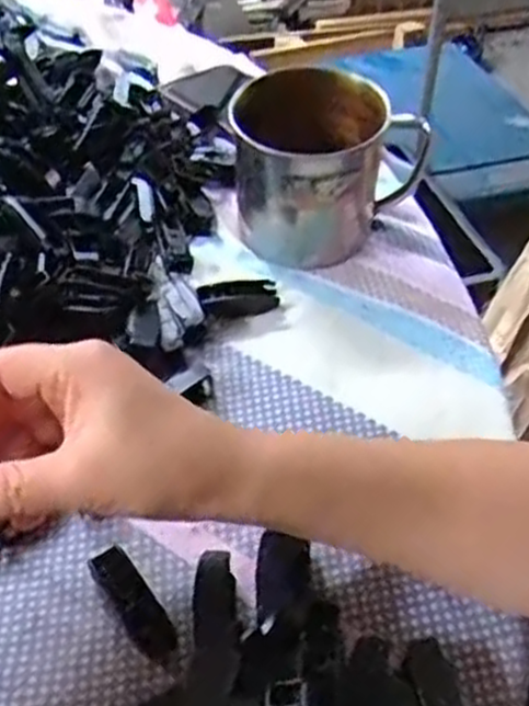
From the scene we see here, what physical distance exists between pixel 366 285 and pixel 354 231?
0.137 ft

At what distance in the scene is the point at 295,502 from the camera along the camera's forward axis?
314 mm

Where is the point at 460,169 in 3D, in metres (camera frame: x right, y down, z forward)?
(0.444, -0.415, 1.883)

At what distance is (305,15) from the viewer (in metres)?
2.679

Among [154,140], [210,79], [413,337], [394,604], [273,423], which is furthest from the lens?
[210,79]

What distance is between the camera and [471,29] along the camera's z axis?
267.5 centimetres

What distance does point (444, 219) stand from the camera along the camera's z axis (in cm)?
145.3

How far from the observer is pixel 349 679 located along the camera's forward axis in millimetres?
303

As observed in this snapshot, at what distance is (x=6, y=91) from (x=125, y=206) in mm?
127

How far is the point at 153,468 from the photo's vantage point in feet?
0.961

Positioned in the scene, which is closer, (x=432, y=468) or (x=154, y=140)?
(x=432, y=468)

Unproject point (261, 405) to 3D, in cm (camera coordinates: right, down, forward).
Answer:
(-0.2, 2.8, 44.0)

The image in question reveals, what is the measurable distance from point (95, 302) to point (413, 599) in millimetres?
229

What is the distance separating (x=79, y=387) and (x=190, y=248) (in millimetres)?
249

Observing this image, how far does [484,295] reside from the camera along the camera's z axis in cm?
136.6

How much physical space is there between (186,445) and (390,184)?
1.130 ft

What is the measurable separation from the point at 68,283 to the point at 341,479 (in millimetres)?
220

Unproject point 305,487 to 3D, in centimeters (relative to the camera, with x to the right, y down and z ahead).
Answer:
(1.6, 5.2, 31.2)

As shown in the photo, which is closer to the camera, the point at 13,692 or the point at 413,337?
the point at 13,692

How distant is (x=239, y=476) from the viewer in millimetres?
303

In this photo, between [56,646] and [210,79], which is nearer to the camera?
[56,646]

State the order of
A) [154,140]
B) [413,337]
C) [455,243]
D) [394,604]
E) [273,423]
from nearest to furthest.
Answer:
[394,604], [273,423], [413,337], [154,140], [455,243]

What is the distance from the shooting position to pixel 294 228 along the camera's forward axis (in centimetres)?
51.4
